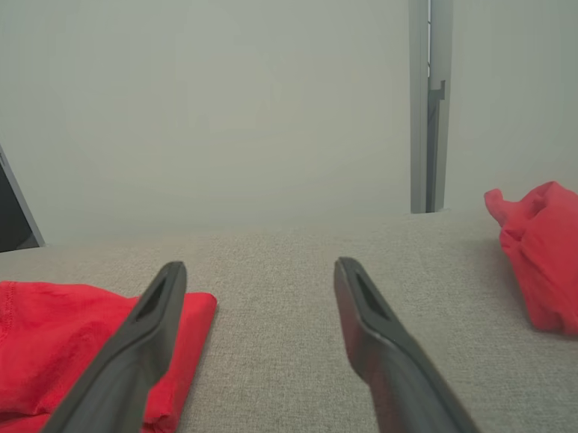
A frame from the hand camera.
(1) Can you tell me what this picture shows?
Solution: A two-fingered gripper hovers over a grey textured surface with red fabric on the left and right, in front of a pale wall or partition.
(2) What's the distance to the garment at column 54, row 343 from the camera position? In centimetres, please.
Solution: About 25.8 cm
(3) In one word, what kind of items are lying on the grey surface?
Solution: Fabric
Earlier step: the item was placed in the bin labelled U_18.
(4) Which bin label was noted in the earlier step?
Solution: U_18
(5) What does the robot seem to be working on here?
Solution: It seems to be handling or folding pieces of red cloth.
